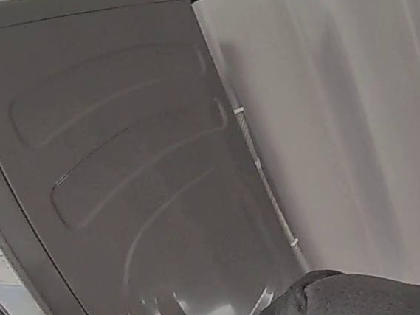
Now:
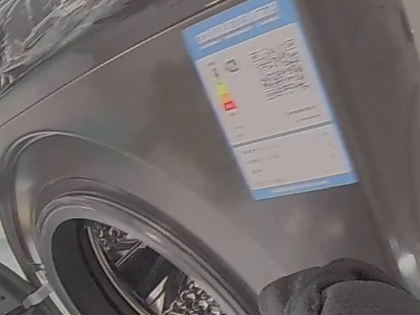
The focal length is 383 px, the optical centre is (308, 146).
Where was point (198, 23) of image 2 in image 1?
out of view
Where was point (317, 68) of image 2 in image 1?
out of view
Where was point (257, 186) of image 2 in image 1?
out of view
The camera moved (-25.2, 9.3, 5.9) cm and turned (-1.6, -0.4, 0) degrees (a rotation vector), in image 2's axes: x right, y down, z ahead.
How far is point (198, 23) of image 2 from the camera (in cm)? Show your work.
Match in image 1: out of view, so can't triangulate
Depth ≈ 19.5 cm
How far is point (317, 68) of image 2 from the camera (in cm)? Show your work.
Match in image 1: out of view, so can't triangulate
Depth ≈ 18.6 cm
